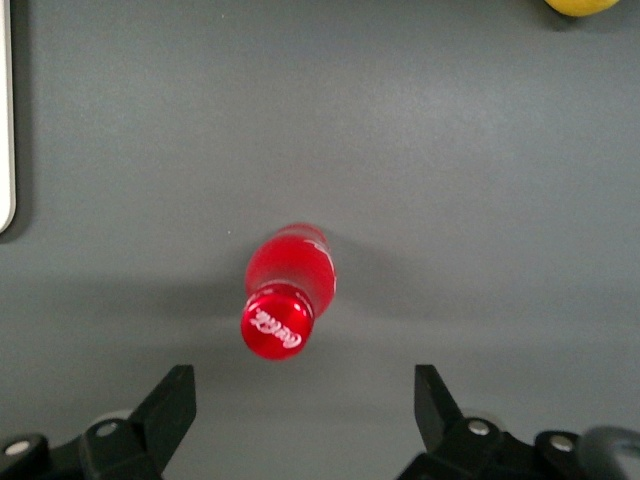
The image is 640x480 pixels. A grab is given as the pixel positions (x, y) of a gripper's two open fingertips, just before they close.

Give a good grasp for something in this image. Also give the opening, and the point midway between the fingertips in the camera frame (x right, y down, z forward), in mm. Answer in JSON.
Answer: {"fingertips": [[228, 289], [337, 316]], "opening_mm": 49, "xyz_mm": [-18, 28, 170]}

